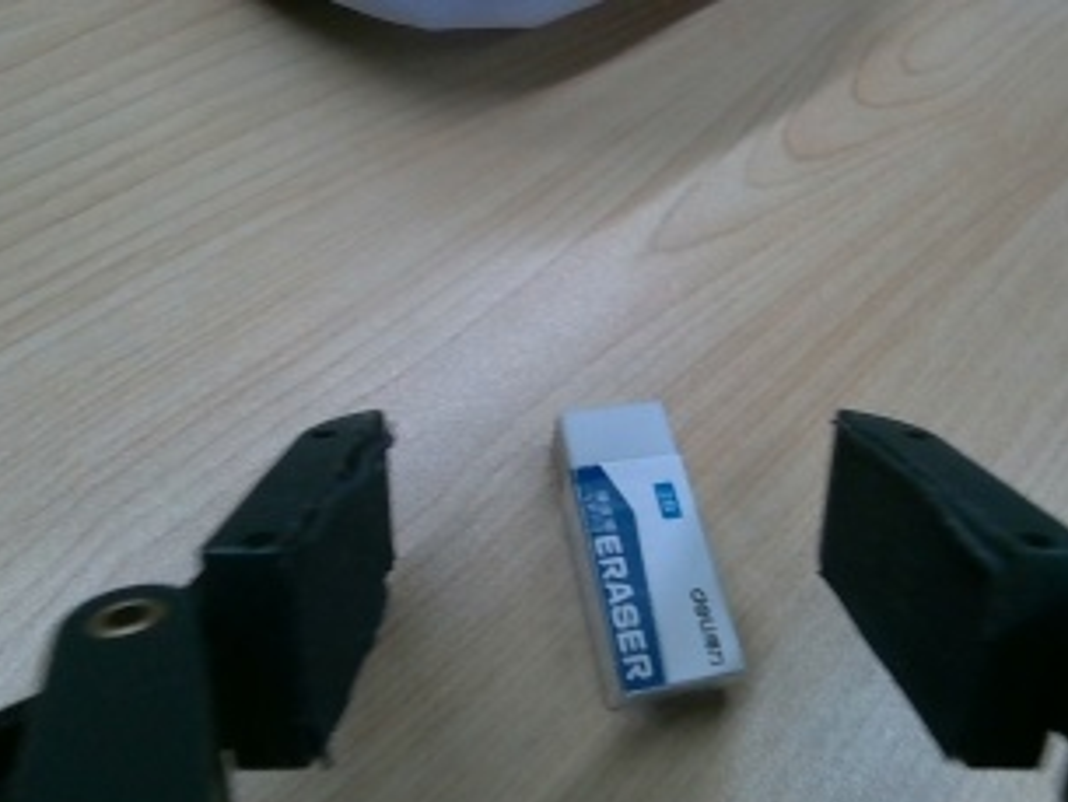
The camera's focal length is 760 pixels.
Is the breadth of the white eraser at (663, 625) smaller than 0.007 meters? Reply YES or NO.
NO
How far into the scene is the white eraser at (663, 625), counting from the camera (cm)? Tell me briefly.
Seen from the camera, the white eraser at (663, 625) lies at a depth of 10.2 centimeters.
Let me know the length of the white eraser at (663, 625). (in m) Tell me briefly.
The true length of the white eraser at (663, 625), not its pixel size, is 0.044 meters.
